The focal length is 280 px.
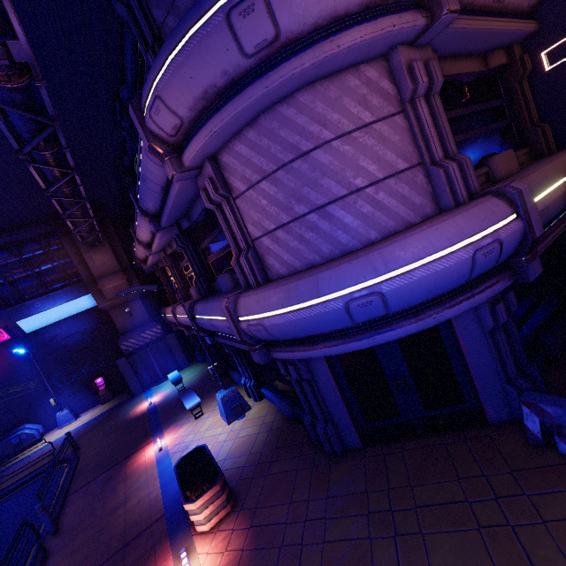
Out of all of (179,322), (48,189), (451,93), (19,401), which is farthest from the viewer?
(19,401)

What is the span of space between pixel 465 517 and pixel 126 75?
45.7ft

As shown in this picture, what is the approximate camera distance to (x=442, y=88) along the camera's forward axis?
20.9 ft

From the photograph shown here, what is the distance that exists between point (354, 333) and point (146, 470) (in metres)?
9.74

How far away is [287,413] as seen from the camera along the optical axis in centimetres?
933

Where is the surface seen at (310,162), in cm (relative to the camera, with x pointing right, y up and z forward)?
(51, 222, 520)

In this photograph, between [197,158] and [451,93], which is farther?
[451,93]

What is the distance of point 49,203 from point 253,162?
53.2ft

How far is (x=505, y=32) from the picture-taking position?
20.8 ft

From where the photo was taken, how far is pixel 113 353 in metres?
22.2

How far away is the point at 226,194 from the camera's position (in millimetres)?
6238

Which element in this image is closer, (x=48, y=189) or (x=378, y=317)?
(x=378, y=317)

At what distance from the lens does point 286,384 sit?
9453 millimetres

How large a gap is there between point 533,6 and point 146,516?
16.6m

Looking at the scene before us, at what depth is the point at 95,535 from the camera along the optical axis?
801cm

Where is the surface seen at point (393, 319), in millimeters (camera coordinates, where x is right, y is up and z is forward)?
(1973, -652, 5031)

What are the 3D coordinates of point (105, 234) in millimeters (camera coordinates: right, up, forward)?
(-11797, 3207, 18828)

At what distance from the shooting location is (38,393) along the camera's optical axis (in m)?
19.9

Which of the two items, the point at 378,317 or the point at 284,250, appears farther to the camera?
the point at 284,250

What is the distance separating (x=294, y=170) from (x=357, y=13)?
246 centimetres

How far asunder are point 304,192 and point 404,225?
1982 millimetres

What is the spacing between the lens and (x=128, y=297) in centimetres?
2027

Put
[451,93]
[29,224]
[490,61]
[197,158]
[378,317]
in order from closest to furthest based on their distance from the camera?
[378,317], [197,158], [451,93], [490,61], [29,224]
